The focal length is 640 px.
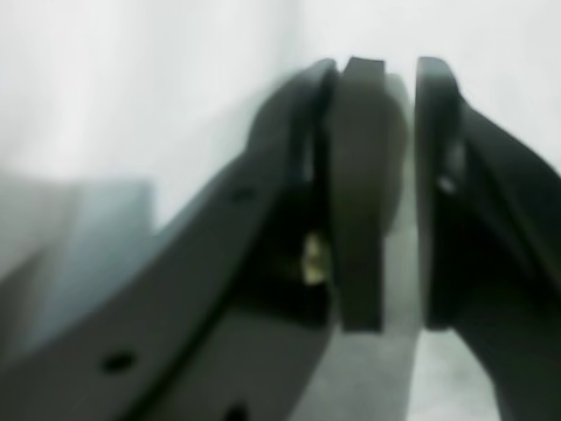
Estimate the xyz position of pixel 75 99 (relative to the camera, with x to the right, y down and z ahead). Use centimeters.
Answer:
(-3.4, -1.9, 11.8)

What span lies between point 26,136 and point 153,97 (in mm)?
21

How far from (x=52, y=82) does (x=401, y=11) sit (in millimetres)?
73

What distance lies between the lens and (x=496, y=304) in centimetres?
8.6

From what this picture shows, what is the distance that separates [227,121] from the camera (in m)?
0.129

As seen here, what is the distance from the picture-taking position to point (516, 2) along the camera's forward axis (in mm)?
154

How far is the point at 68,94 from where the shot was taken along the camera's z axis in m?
0.118

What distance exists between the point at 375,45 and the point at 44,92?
0.066 meters

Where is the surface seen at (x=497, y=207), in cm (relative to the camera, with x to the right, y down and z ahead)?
(2.9, 0.0, 8.2)

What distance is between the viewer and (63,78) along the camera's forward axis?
0.117 meters

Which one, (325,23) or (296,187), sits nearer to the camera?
(296,187)

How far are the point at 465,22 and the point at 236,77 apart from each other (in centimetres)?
6.0

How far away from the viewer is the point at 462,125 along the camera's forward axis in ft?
0.311

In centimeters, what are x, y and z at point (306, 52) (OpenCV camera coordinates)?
(0.6, -3.3, 13.3)

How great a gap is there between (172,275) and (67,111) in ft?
0.172

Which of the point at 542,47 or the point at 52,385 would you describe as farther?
the point at 542,47

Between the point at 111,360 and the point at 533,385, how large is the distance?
0.049 metres

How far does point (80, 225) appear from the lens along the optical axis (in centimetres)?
12.2

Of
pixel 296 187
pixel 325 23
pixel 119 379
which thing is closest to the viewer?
pixel 119 379

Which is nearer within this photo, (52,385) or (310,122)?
(52,385)

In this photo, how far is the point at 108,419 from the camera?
6.1 cm

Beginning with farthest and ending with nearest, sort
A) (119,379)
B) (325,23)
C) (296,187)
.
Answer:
(325,23) → (296,187) → (119,379)

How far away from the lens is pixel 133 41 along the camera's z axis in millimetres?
120
